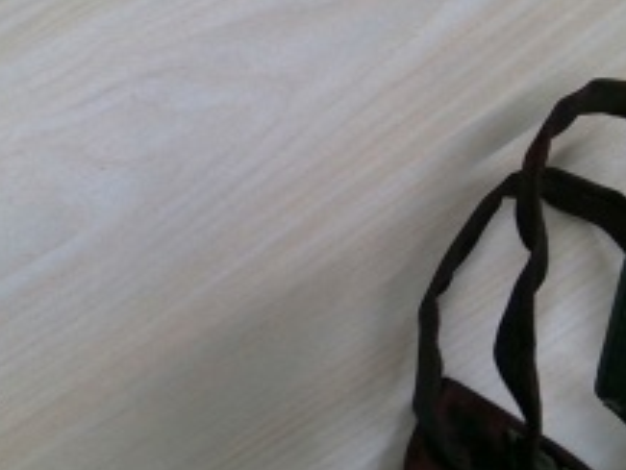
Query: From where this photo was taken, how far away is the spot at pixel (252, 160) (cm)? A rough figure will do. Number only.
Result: 17
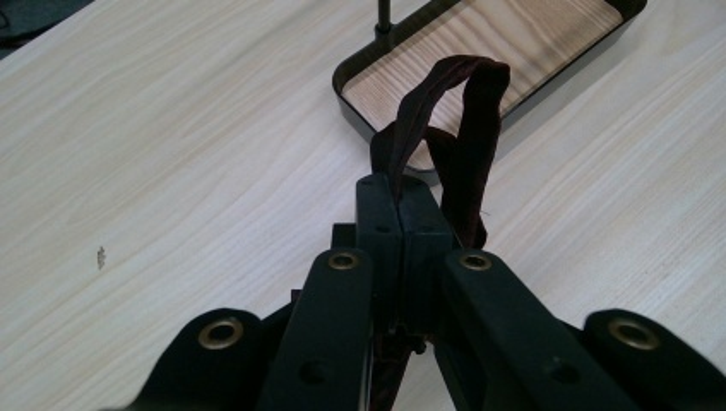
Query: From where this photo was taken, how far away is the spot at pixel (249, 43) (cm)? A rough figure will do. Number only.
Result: 30
